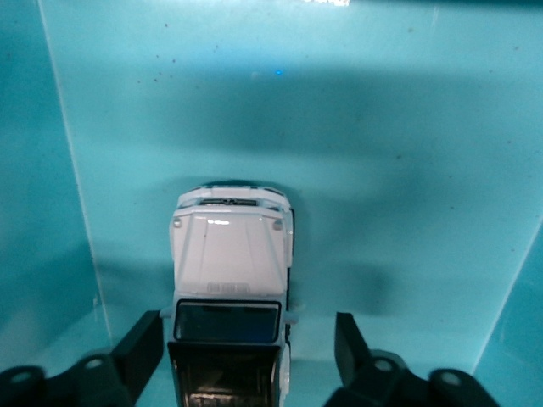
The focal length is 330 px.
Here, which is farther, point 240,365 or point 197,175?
point 197,175

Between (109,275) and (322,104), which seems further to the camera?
(109,275)

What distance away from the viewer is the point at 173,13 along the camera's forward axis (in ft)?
0.396

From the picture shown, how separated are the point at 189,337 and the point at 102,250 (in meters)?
0.076

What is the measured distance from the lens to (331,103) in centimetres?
13.2

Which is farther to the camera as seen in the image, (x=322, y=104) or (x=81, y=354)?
(x=81, y=354)

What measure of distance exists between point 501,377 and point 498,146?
12.6 cm

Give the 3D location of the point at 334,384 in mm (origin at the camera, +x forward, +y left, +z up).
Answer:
(202, -38, -111)

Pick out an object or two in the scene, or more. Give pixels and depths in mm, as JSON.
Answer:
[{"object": "bin floor", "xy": [382, 126], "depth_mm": 136}, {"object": "jeep", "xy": [230, 254], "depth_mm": 125}]

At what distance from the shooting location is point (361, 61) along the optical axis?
0.125 metres

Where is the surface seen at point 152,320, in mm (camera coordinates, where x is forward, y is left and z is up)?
(141, 52, -50)

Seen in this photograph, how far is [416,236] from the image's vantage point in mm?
157

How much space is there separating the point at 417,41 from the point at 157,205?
12.9 centimetres

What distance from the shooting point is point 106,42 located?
12.5 centimetres

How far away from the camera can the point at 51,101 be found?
131 mm

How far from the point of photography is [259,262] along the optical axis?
12.6 cm

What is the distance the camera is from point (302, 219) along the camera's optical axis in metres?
0.155

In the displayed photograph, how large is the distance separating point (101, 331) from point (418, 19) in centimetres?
21.4
